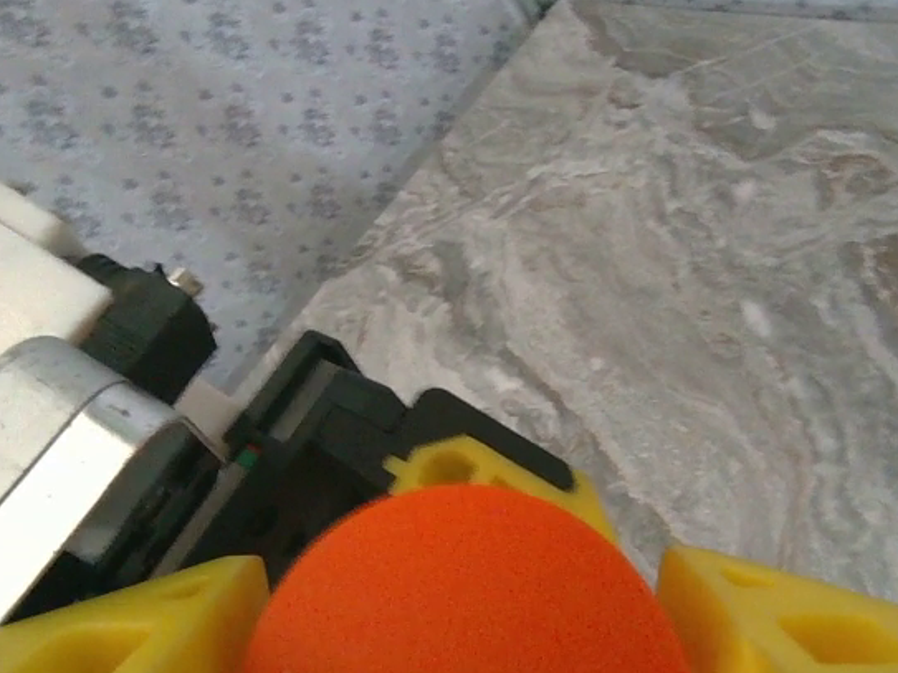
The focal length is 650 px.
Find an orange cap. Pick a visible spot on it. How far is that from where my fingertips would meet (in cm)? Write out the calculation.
Where the fingertips would meet: pixel (462, 582), depth ≈ 9.3 cm
Orange cap: pixel (465, 609), depth ≈ 6.7 cm
Forward = object depth - fingertip depth = 6.7 - 9.3 = -2.6 cm
Right of the fingertips ≈ 0.0 cm
Down from the fingertips ≈ -0.7 cm
Total distance = sqrt(forward^2 + right^2 + down^2) = sqrt((-2.6)^2 + 0.0^2 + (-0.7)^2) = 2.7 cm
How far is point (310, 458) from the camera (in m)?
0.145
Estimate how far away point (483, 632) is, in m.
0.066
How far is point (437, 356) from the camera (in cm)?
58.2
